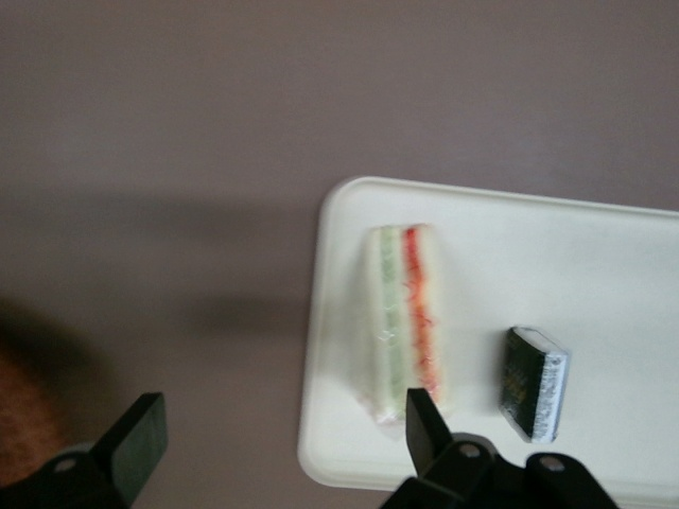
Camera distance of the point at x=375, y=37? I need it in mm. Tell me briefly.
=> I'd say 315 mm.
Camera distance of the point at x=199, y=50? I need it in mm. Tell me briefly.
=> I'd say 314 mm.
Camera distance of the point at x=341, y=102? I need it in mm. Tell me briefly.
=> I'd say 322 mm.
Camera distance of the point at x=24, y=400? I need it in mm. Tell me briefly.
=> I'd say 300 mm.
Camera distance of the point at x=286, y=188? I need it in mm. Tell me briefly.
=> I'd say 332 mm.
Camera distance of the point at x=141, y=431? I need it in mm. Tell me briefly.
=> I'd say 123 mm.
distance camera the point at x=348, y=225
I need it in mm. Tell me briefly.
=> Its depth is about 337 mm.
